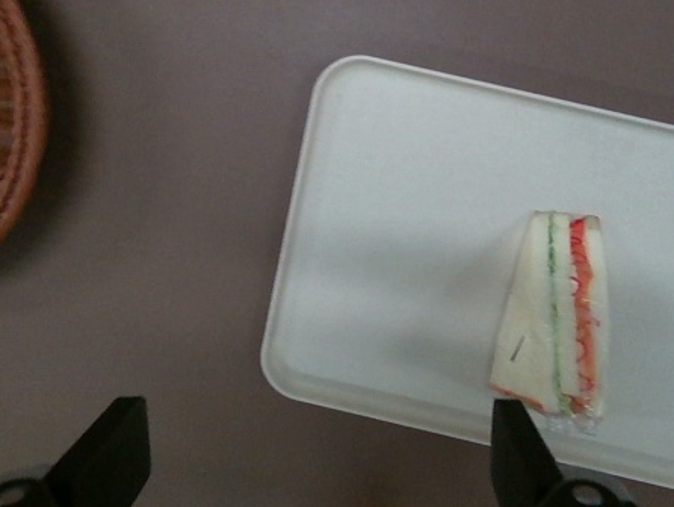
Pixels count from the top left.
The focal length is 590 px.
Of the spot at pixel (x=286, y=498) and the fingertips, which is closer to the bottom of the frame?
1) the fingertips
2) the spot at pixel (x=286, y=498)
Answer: 2
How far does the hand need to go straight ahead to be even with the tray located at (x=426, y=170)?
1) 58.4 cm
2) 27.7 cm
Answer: 2
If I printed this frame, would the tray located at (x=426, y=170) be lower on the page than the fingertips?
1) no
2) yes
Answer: 1
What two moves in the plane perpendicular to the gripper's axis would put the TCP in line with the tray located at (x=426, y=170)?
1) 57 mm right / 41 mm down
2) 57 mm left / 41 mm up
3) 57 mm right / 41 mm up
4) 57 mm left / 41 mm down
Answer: 3
